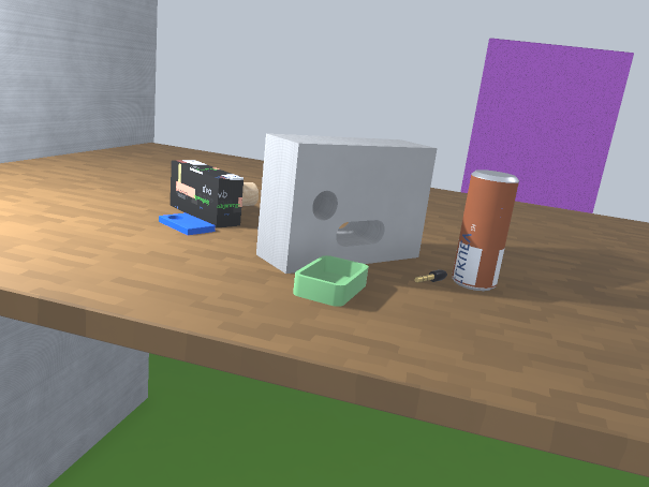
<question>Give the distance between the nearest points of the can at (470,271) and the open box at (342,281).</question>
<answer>roughly 11.4 centimetres</answer>
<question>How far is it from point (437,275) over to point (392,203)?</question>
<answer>roughly 10.6 centimetres</answer>
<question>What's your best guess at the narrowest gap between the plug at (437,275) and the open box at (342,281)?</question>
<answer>roughly 6.0 centimetres</answer>
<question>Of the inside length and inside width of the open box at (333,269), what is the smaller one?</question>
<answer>roughly 4.7 centimetres</answer>
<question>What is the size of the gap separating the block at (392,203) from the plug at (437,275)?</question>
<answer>roughly 6.9 centimetres</answer>
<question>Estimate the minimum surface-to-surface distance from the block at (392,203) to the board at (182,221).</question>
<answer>roughly 10.1 centimetres</answer>
